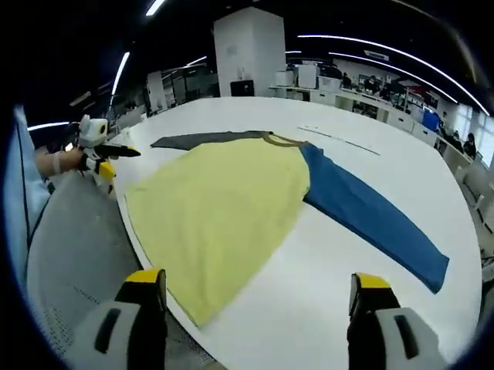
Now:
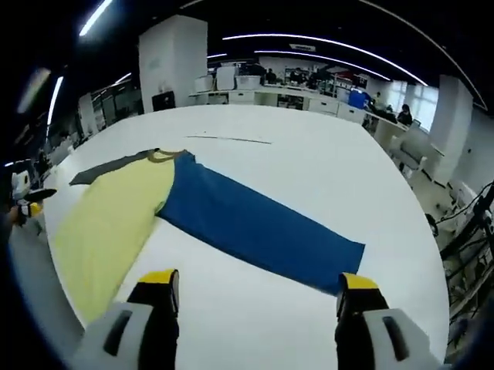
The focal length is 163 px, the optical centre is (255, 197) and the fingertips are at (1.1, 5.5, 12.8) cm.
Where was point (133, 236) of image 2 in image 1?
[276, 215]
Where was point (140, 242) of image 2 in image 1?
[287, 223]
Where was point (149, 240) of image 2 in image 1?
[297, 222]
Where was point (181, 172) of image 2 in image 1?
[313, 162]
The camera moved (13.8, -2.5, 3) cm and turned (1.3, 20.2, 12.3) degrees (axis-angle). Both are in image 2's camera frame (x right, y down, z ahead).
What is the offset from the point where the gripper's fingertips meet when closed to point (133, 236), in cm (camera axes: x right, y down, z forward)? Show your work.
In image 1: (276, 215)
Lens distortion: too large to triangulate
Estimated depth ≈ 19.2 cm
Right of the camera ≈ -18.3 cm
Down from the camera ≈ 5.9 cm
Offset = (right, down, depth) − fingertips = (-18.3, 5.9, 19.2) − (1.1, 5.5, 12.8) = (-19.4, 0.4, 6.4) cm
Would the fingertips close on that exact spot? no
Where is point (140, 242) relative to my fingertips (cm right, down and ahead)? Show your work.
In image 1: (287, 223)
Lens distortion: too large to triangulate
Estimated depth ≈ 18.6 cm
Right of the camera ≈ -16.6 cm
Down from the camera ≈ 6.5 cm
Offset = (right, down, depth) − fingertips = (-16.6, 6.5, 18.6) − (1.1, 5.5, 12.8) = (-17.7, 1.0, 5.8) cm
Would the fingertips close on that exact spot? no
